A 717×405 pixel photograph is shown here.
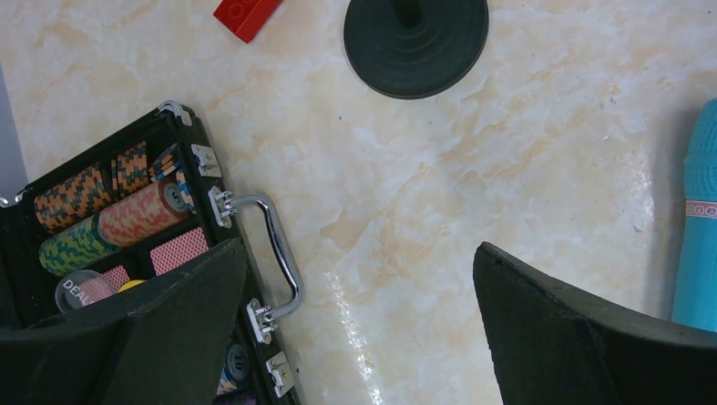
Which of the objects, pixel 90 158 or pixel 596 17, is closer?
pixel 596 17

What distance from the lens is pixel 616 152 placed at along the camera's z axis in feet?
0.872

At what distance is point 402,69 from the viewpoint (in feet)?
0.959

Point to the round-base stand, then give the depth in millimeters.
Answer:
[414,24], 285 millimeters

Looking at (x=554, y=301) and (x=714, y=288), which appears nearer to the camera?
(x=554, y=301)

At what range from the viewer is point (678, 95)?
257 millimetres

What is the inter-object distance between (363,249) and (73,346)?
25.8 cm

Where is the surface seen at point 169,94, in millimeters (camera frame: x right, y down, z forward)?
(-180, -103, 370)

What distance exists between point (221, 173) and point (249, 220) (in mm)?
52

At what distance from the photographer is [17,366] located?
51 millimetres

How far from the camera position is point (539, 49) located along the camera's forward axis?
0.281 meters

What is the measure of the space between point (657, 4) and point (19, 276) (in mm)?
564

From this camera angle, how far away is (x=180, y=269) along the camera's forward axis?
111 mm

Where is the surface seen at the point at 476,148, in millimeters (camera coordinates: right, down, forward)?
(87, -40, 292)

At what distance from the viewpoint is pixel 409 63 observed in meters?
0.291

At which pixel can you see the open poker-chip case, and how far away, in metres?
(109, 215), 0.328 metres

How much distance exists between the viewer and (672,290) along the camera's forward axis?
25.5cm

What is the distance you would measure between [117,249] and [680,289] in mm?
421

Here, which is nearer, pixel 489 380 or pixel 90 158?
pixel 489 380
